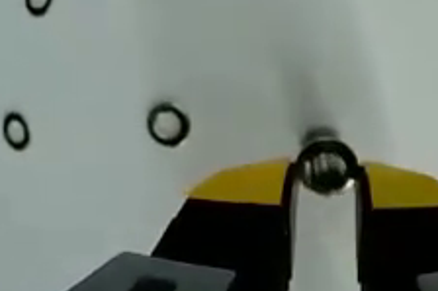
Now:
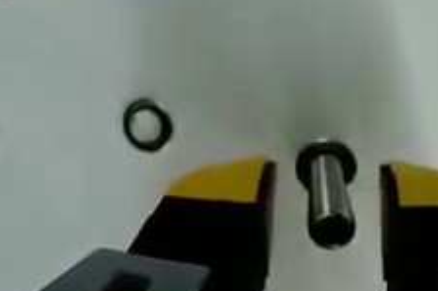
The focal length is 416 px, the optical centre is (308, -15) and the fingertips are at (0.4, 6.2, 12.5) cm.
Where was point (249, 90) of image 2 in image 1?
[252, 93]
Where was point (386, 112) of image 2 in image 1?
[375, 114]
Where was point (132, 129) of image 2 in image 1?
[154, 128]
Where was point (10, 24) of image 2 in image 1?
[39, 43]
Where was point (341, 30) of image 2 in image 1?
[329, 43]
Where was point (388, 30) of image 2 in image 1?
[368, 43]
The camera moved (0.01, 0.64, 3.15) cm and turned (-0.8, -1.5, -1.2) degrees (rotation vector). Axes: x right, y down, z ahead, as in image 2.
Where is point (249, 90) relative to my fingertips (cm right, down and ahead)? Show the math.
Same point in image 1: (252, 93)
Lens distortion: small
Corrected for the turn = (252, 93) rotated by (0.8, 1.5, 1.2) degrees = (261, 85)
Disparity in x = 261 - 249 = 12 px
Pixels from centre = 261 - 308 = -47 px
Depth = (focal length * move right - pixels from centre * move ahead) / disparity = (416 * 0.01 - (-47) * 3.15) / 12 = (4.16 - (-148.05)) / 12 = 152.21 / 12 = 12.7 cm
Right of the camera = (x - centre x) * depth / focal length = (249 - 308) * 12.7 / 416 = -1.8 cm
Down from the camera = (y - centre y) * depth / focal length = (90 - (-15)) * 12.7 / 416 = 3.2 cm
From the fingertips = (right, down, depth) - fingertips = (-1.8, 3.2, 12.7) - (0.4, 6.2, 12.5) = (-2.2, -3.0, 0.2) cm
Would the fingertips close on that exact spot? no
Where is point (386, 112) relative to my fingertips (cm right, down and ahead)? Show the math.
Same point in image 1: (375, 114)
Lens distortion: small
Corrected for the turn = (375, 114) rotated by (0.8, 1.5, 1.2) degrees = (383, 110)
Disparity in x = 383 - 386 = -3 px, too small to triangulate
Depth: about 13.2 cm
Right of the camera: about 2.6 cm
Down from the camera: about 4.2 cm
From the fingertips = (right, down, depth) - fingertips = (2.6, 4.2, 13.2) - (0.4, 6.2, 12.5) = (2.2, -2.0, 0.7) cm
Would the fingertips close on that exact spot? no
